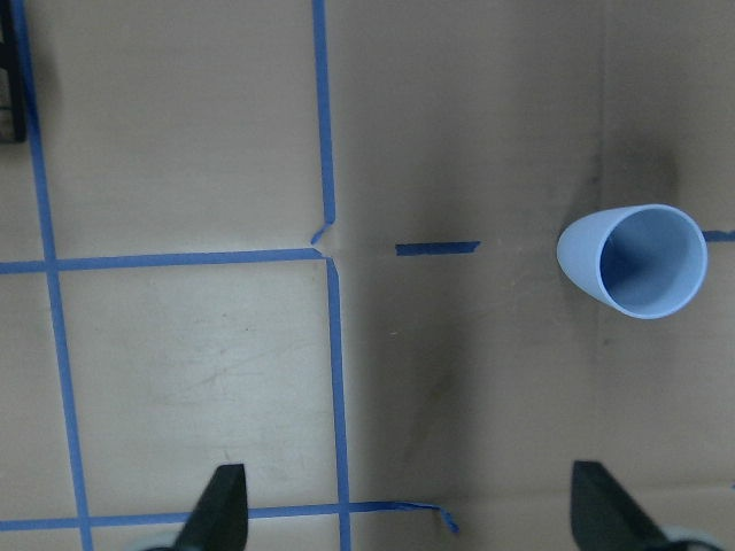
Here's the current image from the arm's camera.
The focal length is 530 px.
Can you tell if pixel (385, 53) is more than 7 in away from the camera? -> yes
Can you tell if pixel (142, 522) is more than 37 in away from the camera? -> no
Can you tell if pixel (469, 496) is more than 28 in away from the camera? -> no
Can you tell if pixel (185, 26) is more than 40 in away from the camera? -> no
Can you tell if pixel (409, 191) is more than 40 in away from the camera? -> no
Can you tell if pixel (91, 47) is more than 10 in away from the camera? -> yes
